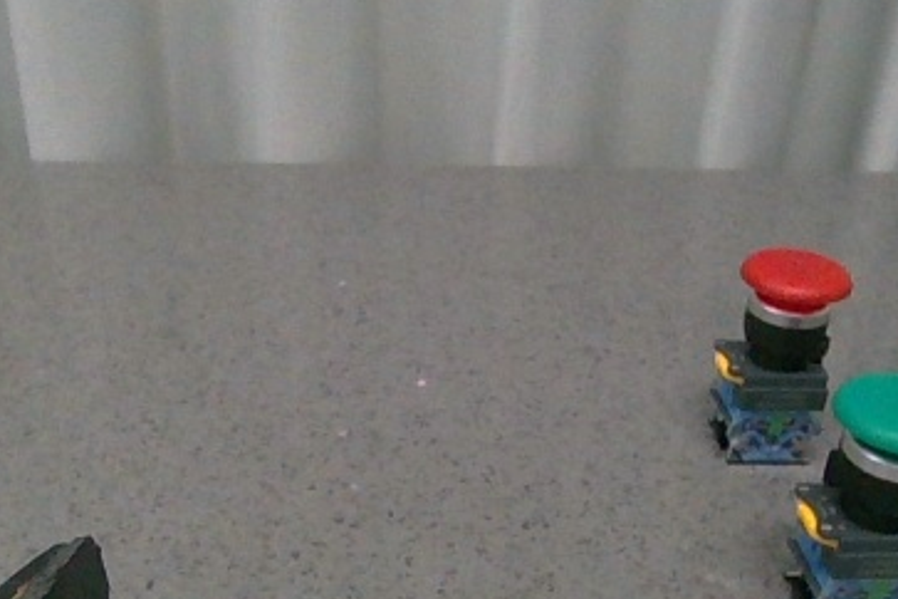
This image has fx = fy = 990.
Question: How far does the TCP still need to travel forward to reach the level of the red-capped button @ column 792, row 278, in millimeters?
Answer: 235 mm

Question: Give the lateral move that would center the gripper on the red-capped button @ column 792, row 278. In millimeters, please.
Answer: right 128 mm

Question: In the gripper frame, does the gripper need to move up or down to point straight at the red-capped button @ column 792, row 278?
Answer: down

